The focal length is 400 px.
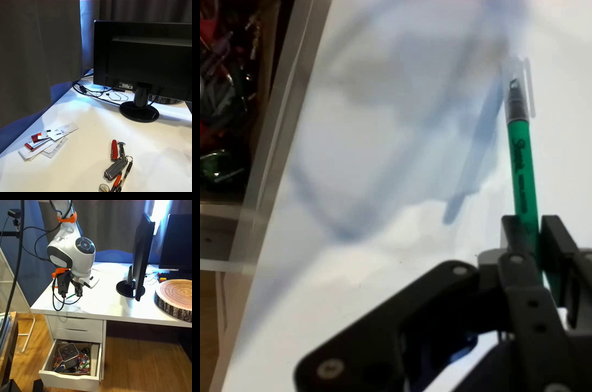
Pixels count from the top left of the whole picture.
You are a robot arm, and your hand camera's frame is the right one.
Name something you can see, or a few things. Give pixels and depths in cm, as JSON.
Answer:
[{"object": "green marker", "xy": [522, 164], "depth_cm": 17.4}]

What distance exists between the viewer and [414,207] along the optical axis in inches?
8.83

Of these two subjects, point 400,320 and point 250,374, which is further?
point 250,374

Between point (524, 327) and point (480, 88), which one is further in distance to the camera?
point (480, 88)

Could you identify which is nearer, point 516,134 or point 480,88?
point 516,134

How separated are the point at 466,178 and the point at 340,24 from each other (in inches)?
4.11

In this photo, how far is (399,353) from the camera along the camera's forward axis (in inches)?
3.58

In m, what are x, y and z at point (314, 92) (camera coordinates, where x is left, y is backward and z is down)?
(0.036, -0.190, -0.047)

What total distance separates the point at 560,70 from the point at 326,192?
0.16m

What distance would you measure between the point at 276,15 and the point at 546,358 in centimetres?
45.9

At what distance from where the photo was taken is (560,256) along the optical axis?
0.13 m

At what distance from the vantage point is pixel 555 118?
247 mm

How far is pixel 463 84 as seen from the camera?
21.8 cm

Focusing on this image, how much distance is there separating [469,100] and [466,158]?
3.3 centimetres

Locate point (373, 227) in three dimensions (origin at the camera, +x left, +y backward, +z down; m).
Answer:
(0.012, -0.218, 0.017)

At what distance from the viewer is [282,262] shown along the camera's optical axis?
0.671ft

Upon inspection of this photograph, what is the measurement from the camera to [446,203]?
0.23 m

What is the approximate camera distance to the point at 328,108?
0.19 metres
